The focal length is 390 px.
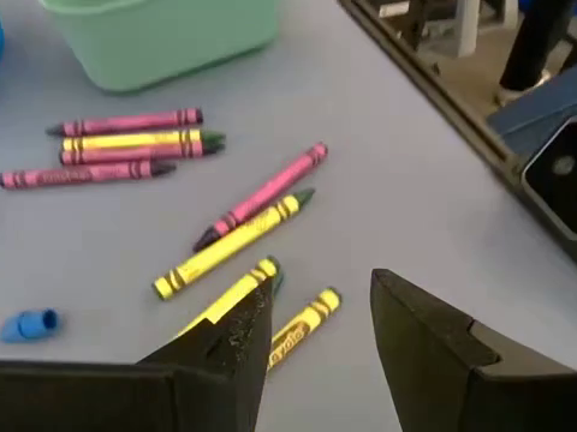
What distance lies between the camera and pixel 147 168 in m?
0.206

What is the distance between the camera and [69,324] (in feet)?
0.527

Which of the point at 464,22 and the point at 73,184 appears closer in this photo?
the point at 73,184

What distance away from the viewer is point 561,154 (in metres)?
0.175

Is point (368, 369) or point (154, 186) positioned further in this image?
point (154, 186)

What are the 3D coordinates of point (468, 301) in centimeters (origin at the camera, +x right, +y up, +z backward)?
(7.9, -3.8, -17.3)

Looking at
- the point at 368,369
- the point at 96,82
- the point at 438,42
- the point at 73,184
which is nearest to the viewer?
the point at 368,369

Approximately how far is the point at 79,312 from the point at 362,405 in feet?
0.402

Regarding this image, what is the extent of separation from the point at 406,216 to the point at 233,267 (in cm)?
9.1

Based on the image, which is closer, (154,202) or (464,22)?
(154,202)

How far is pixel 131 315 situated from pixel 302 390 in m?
0.078

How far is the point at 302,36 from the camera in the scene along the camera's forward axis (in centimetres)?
30.0

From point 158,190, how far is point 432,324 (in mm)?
168

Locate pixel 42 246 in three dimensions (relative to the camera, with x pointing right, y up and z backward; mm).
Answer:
(-118, -15, -183)

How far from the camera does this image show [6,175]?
0.657ft

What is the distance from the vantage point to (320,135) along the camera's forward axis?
23.4 cm

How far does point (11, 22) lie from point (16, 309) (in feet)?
0.863

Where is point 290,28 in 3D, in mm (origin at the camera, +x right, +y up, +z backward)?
(1, 148, -307)

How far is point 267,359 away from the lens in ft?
0.293

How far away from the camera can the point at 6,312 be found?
0.535 feet

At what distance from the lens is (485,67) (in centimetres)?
159.7

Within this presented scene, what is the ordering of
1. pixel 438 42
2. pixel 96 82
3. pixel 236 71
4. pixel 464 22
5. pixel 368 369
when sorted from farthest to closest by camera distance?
pixel 438 42, pixel 464 22, pixel 236 71, pixel 96 82, pixel 368 369

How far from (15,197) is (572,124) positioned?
269 millimetres
